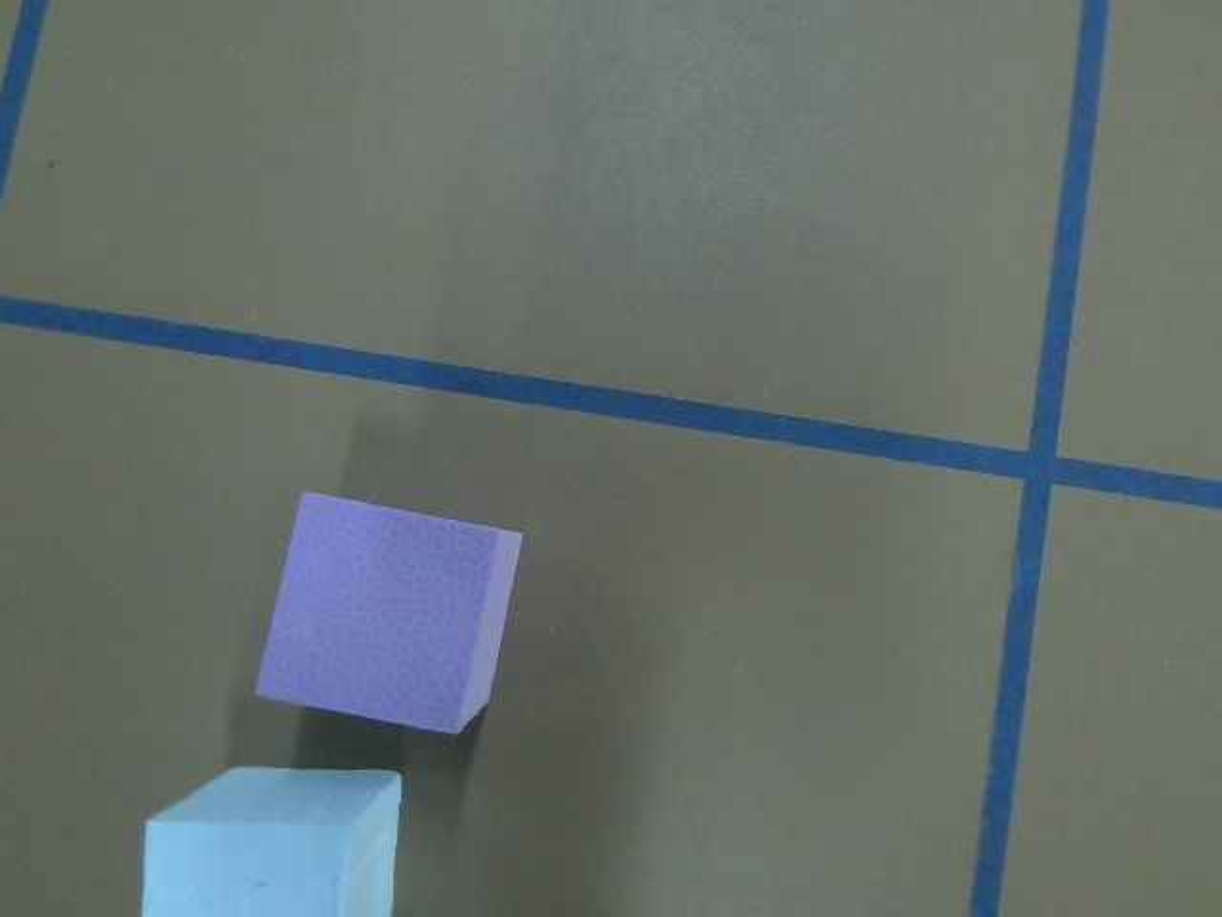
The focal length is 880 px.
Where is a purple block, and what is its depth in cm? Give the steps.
Location: (388, 621)
Opposite edges: (368, 717), (409, 513)
Span in pixels = sqrt((409 - 368)^2 + (717 - 513)^2) = 208 px
Real span ≈ 6.0 cm
Distance from the camera = focal length * real span / span in pixels = 880 * 6.0 / 208 = 25.4 cm
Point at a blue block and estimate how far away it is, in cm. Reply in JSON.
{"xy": [264, 841], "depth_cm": 23.6}
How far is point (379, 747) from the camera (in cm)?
31.4
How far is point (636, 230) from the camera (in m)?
0.33
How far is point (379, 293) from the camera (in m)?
0.33
